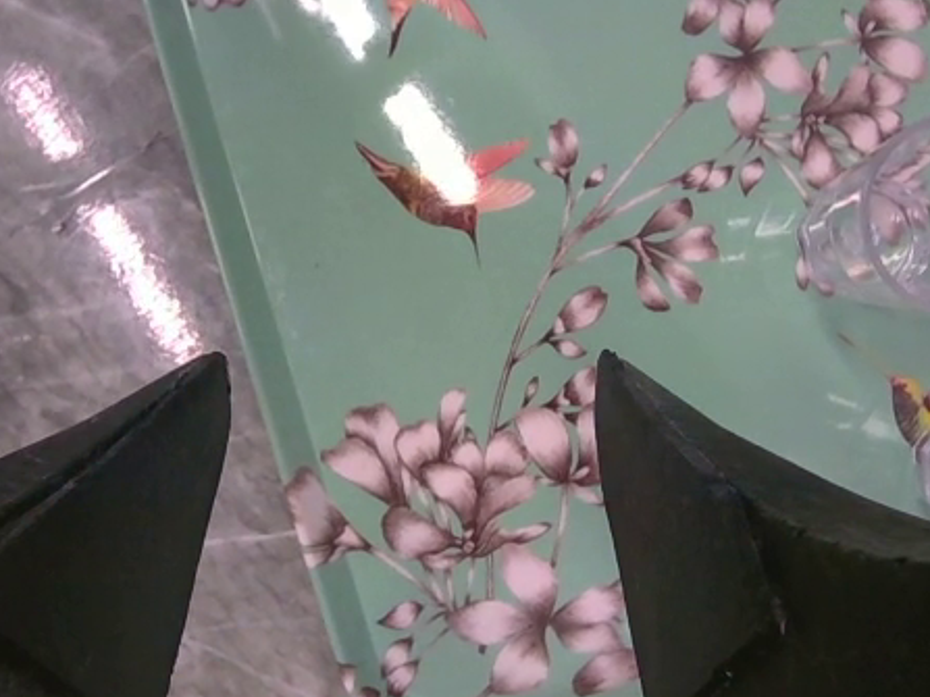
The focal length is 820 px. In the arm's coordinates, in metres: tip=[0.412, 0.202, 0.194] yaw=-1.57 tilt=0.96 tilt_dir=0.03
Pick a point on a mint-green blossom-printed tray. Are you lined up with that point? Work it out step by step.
Mint-green blossom-printed tray: pixel (454, 34)
Spot straight below the gripper: (448, 360)
Gap right in the picture ~ 0.002 m
Gap up in the picture ~ 0.131 m
Picture right, in the arm's axes = (cos(yaw), sin(yaw)) = (cos(-1.57), sin(-1.57)) = (0.001, -1.000)
Picture up, in the arm's axes = (-sin(yaw), cos(yaw)) = (1.000, 0.001)
Move = gap right * picture right + gap up * picture up = 0.002 * (0.001, -1.000) + 0.131 * (1.000, 0.001) = (0.131, -0.002) m
New position = tip + move = (0.412, 0.202) + (0.131, -0.002) = (0.543, 0.200) m
Length of the move = sqrt(0.131**2 + (-0.002)**2) = 0.131 m
Lined up (within 0.02 m)? 0.131 >= 0.02, so no
